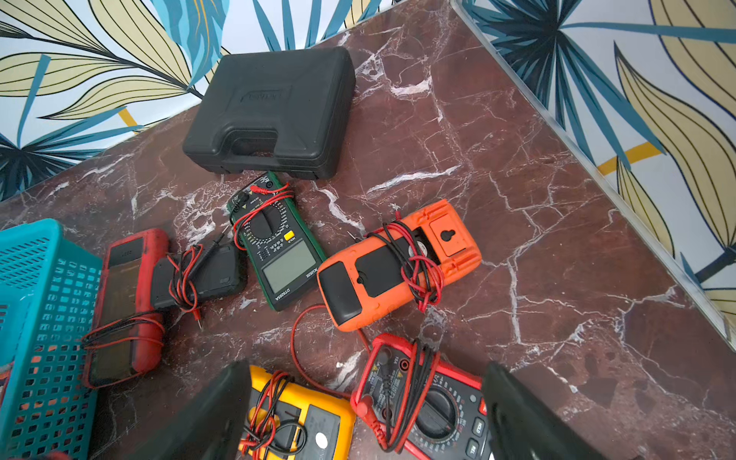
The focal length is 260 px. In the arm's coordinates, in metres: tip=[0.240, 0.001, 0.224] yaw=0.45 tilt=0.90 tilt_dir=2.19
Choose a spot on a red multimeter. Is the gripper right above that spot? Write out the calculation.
Red multimeter: pixel (448, 435)
Where the gripper would land: (400, 359)
Error right in the picture ≈ 0.037 m
Error up in the picture ≈ -0.052 m
Picture right, in the arm's axes = (cos(yaw), sin(yaw)) = (cos(0.45), sin(0.45)) = (0.900, 0.435)
Picture up, in the arm's axes = (-sin(yaw), cos(yaw)) = (-0.435, 0.900)
Move = error right × picture right + error up × picture up = 0.037 × (0.900, 0.435) + (-0.052) × (-0.435, 0.900) = (0.056, -0.031) m
New position = tip + move = (0.240, 0.001) + (0.056, -0.031) = (0.296, -0.030) m
Length of the move = √(0.056² + (-0.031)²) = 0.064 m
Lined up (within 0.02 m)? 0.064 ≥ 0.02, so no
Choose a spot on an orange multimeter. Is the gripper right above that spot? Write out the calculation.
Orange multimeter: pixel (364, 288)
Where the gripper would land: (400, 359)
Error right in the picture ≈ -0.033 m
Error up in the picture ≈ 0.062 m
Picture right, in the arm's axes = (cos(yaw), sin(yaw)) = (cos(0.45), sin(0.45)) = (0.900, 0.435)
Picture up, in the arm's axes = (-sin(yaw), cos(yaw)) = (-0.435, 0.900)
Move = error right × picture right + error up × picture up = -0.033 × (0.900, 0.435) + 0.062 × (-0.435, 0.900) = (-0.057, 0.041) m
New position = tip + move = (0.240, 0.001) + (-0.057, 0.041) = (0.183, 0.042) m
Length of the move = √((-0.057)² + 0.041²) = 0.070 m
Lined up (within 0.02 m)? 0.070 ≥ 0.02, so no
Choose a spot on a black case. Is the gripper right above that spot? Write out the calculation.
Black case: pixel (277, 99)
Where the gripper would land: (400, 359)
Error right in the picture ≈ -0.157 m
Error up in the picture ≈ 0.315 m
Picture right, in the arm's axes = (cos(yaw), sin(yaw)) = (cos(0.45), sin(0.45)) = (0.900, 0.435)
Picture up, in the arm's axes = (-sin(yaw), cos(yaw)) = (-0.435, 0.900)
Move = error right × picture right + error up × picture up = -0.157 × (0.900, 0.435) + 0.315 × (-0.435, 0.900) = (-0.278, 0.215) m
New position = tip + move = (0.240, 0.001) + (-0.278, 0.215) = (-0.038, 0.216) m
Length of the move = √((-0.278)² + 0.215²) = 0.351 m
Lined up (within 0.02 m)? 0.351 ≥ 0.02, so no
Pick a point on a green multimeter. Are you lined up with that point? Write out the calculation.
Green multimeter: pixel (277, 238)
Where the gripper would land: (400, 359)
Error right in the picture ≈ -0.153 m
Error up in the picture ≈ 0.131 m
Picture right, in the arm's axes = (cos(yaw), sin(yaw)) = (cos(0.45), sin(0.45)) = (0.900, 0.435)
Picture up, in the arm's axes = (-sin(yaw), cos(yaw)) = (-0.435, 0.900)
Move = error right × picture right + error up × picture up = -0.153 × (0.900, 0.435) + 0.131 × (-0.435, 0.900) = (-0.195, 0.051) m
New position = tip + move = (0.240, 0.001) + (-0.195, 0.051) = (0.045, 0.052) m
Length of the move = √((-0.195)² + 0.051²) = 0.202 m
Lined up (within 0.02 m)? 0.202 ≥ 0.02, so no
